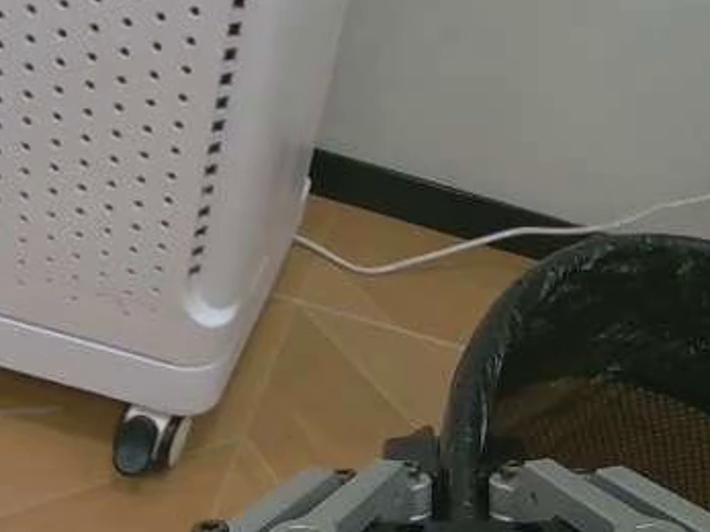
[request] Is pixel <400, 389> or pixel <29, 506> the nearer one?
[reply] That would be pixel <29, 506>.
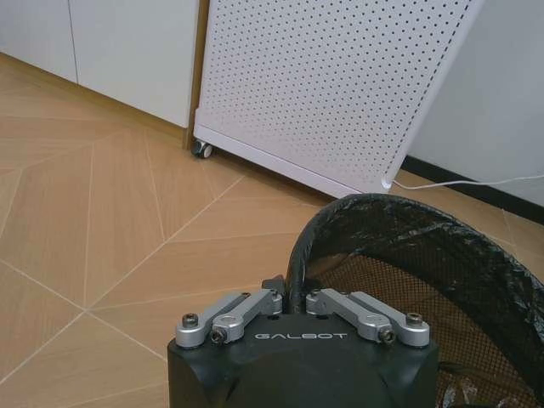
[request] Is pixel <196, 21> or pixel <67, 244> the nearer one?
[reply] That would be pixel <67, 244>.
